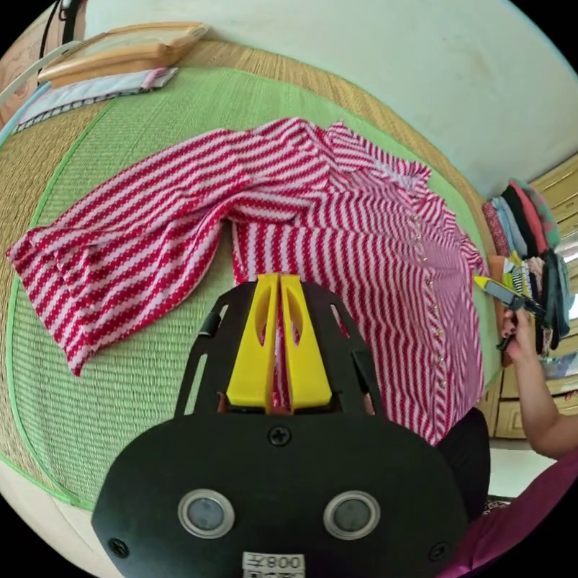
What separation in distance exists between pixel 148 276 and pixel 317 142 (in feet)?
1.253

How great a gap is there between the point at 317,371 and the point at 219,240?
0.213m

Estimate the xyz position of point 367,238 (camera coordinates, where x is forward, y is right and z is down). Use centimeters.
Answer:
(31.3, 13.0, -8.2)

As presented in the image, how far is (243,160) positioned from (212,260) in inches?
6.30

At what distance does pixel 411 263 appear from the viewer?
1.154 feet

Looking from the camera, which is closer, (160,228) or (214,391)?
(214,391)

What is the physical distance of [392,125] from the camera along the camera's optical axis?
56.6cm

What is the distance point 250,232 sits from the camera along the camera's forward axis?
24.2cm

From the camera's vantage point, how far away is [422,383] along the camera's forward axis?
308 millimetres

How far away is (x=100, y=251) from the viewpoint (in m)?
0.164

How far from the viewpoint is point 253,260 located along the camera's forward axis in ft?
0.784

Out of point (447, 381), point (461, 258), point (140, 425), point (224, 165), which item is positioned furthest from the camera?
point (461, 258)

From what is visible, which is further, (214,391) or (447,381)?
(447,381)

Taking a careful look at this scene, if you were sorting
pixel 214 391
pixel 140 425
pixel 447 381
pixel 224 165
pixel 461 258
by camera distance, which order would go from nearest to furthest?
pixel 214 391, pixel 140 425, pixel 224 165, pixel 447 381, pixel 461 258

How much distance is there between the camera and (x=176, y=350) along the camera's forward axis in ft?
0.627

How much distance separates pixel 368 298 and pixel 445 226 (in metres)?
0.449

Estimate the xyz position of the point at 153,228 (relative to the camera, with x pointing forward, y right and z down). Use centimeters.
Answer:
(19.5, -15.6, -7.0)

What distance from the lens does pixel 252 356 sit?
7.6 centimetres

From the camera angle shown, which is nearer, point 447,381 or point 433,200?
point 447,381

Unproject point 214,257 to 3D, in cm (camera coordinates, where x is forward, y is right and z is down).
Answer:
(23.2, -9.1, -3.8)

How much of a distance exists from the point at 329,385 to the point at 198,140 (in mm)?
340

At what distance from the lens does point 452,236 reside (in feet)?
1.582

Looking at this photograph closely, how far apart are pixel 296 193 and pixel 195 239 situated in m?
0.158
